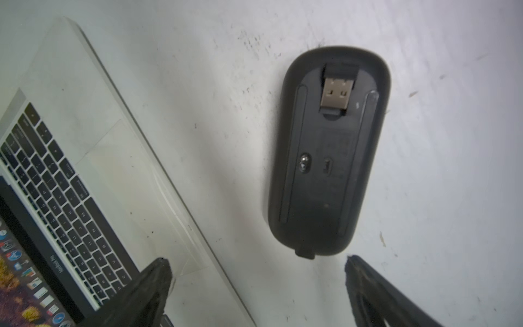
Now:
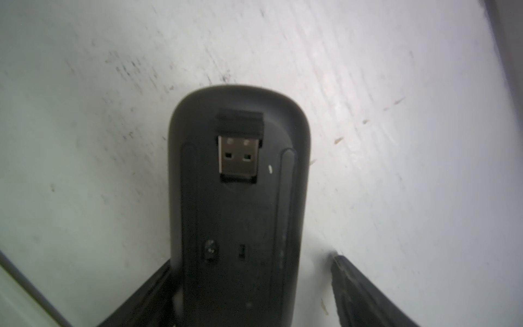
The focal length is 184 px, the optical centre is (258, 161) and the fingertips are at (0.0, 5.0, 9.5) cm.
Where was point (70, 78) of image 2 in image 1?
[214, 51]
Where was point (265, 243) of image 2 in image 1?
[345, 161]
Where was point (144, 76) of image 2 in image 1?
[262, 47]
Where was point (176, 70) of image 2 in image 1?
[284, 41]
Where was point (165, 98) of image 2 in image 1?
[274, 62]
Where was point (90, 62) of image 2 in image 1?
[228, 39]
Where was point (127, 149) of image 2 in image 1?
[244, 100]
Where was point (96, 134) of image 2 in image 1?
[225, 89]
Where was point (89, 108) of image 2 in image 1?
[224, 71]
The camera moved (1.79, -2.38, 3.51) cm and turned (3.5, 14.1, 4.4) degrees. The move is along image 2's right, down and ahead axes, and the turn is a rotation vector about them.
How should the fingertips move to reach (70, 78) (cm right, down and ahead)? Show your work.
Match in image 1: (214, 51)
Lens distortion: small
With the camera's turn undone = (214, 51) rotated by (-3.5, -14.1, -4.4) degrees = (156, 61)
Parallax in x = 156 - 70 = 86 px
Pixels from centre = 156 - 258 = -102 px
Depth = (focal length * move right - pixels from centre * move ahead) / parallax = (184 * 1.79 - (-102) * 3.51) / 86 = (329.36 - (-358.02)) / 86 = 687.38 / 86 = 8.0 cm
Right of the camera ≈ -8.2 cm
Down from the camera ≈ -3.4 cm
Offset = (right, down, depth) - fingertips = (-8.2, -3.4, 8.0) - (0.0, 5.0, 9.5) = (-8.2, -8.4, -1.5) cm
Between the fingers? no
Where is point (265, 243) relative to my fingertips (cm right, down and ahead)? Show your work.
Match in image 1: (345, 161)
Lens distortion: small
With the camera's turn undone = (345, 161) rotated by (-3.5, -14.1, -4.4) degrees = (295, 167)
Parallax in y = 167 - 243 = -76 px
Pixels from centre = 167 - 161 = 6 px
Depth = (focal length * move down - pixels from centre * move ahead) / parallax = (184 * (-2.38) - 6 * 3.51) / (-76) = (-437.92 - 21.06) / (-76) = -458.98 / (-76) = 6.0 cm
Right of the camera ≈ 0.2 cm
Down from the camera ≈ 2.5 cm
Offset = (right, down, depth) - fingertips = (0.2, 2.5, 6.0) - (0.0, 5.0, 9.5) = (0.2, -2.5, -3.5) cm
Between the fingers? no
